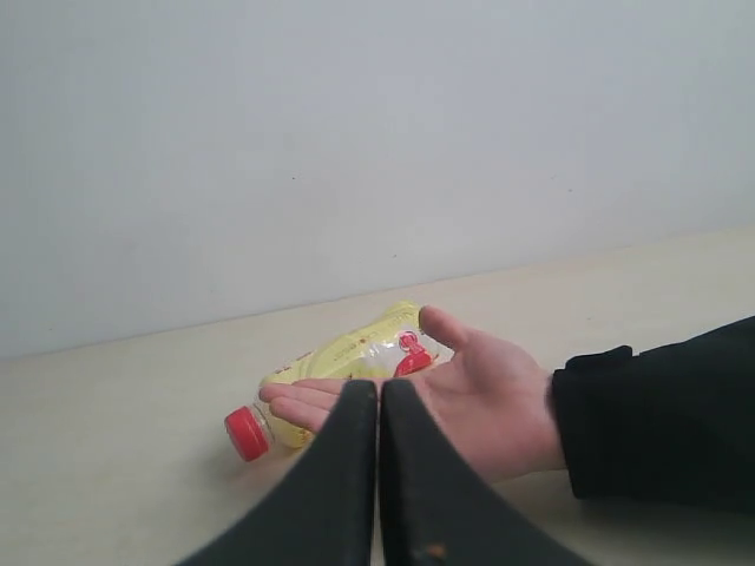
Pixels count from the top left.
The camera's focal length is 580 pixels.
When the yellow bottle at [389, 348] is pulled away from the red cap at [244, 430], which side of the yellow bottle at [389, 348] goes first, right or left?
Right.
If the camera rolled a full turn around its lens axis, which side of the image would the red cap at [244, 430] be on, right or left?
Left.
